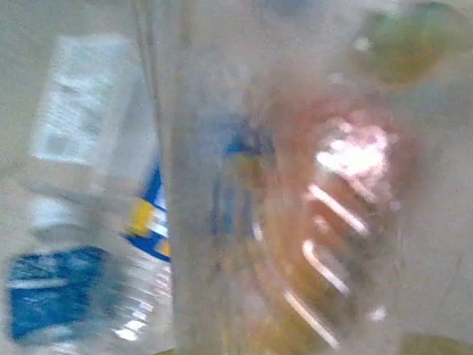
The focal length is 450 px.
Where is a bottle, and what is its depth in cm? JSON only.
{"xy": [59, 280], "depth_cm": 25.9}
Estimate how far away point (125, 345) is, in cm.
25.1
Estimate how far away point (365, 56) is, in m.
0.252
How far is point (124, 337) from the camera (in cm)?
25.1
